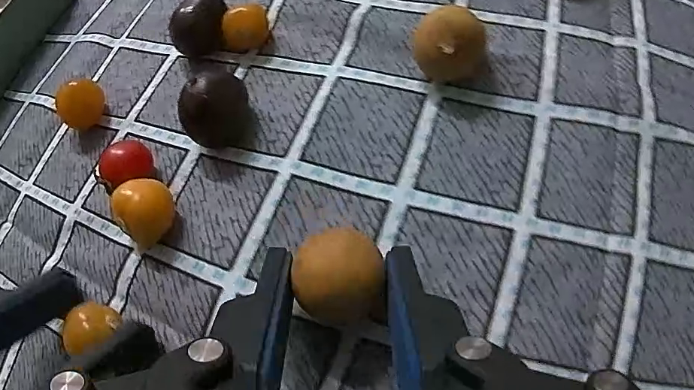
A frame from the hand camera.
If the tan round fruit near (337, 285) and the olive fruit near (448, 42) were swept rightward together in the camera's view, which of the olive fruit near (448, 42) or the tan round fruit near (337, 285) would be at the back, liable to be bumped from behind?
the tan round fruit
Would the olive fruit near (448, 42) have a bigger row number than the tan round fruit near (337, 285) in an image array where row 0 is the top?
no
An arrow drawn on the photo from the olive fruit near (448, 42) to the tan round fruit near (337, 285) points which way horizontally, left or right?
left
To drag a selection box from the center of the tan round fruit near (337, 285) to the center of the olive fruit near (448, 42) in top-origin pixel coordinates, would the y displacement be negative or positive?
negative
